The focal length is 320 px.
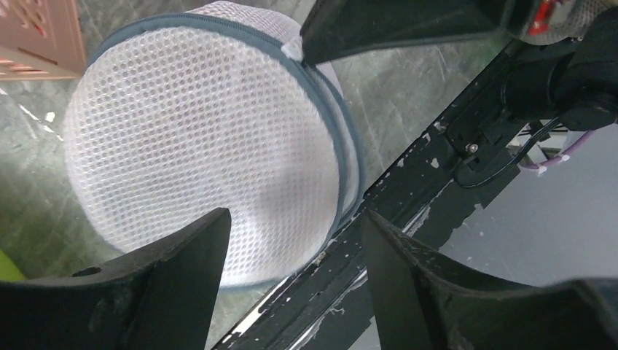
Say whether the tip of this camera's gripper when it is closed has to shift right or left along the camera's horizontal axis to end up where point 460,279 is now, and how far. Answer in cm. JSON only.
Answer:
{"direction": "right", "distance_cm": 4.0}

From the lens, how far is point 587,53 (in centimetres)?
24.8

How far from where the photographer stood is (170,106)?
15.6cm

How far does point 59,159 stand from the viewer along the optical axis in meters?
0.270

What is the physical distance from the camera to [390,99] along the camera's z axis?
33.1 cm

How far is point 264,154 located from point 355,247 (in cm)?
21.8

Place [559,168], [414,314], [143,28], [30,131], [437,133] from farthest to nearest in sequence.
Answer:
[559,168]
[437,133]
[30,131]
[143,28]
[414,314]

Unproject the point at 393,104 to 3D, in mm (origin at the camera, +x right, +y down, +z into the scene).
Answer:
(90, -77, 333)

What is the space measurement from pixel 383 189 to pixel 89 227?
29.0 cm

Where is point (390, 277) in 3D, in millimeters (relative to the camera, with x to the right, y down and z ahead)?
(25, 30, 95)

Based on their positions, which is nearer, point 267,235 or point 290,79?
point 290,79

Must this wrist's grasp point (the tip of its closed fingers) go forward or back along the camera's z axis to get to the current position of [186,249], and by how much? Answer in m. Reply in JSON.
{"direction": "back", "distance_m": 0.055}

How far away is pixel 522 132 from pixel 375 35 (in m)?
0.322

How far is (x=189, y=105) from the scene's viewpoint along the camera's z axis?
155mm

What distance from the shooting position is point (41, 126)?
264 mm

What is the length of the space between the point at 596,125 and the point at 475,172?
0.386 feet

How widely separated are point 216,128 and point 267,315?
24.6cm

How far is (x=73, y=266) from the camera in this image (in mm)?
285

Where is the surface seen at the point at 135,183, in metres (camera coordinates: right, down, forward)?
(-0.096, 0.004, 0.174)

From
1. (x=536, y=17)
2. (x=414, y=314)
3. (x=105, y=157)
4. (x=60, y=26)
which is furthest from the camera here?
(x=60, y=26)

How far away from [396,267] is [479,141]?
1.048 feet

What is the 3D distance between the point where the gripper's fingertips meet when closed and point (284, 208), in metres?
0.025

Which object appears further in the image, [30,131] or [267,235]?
[30,131]

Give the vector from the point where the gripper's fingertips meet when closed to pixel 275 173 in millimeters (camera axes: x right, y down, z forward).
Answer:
(-11, -19, 15)

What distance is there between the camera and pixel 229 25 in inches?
5.57

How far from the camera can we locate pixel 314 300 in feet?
1.124
